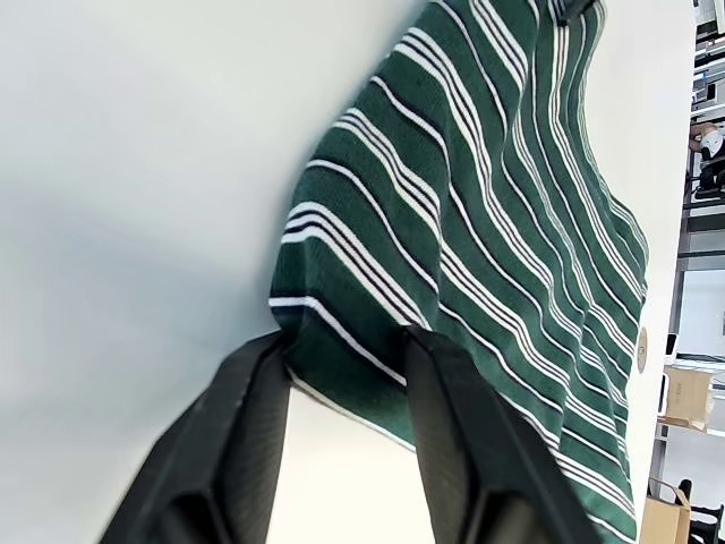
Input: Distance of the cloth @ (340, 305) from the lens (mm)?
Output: 96
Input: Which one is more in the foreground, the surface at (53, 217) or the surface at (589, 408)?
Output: surface at (53, 217)
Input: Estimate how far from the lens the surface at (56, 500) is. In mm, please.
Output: 77
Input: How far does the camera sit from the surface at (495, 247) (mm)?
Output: 162
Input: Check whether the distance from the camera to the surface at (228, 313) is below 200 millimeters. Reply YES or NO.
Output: YES.
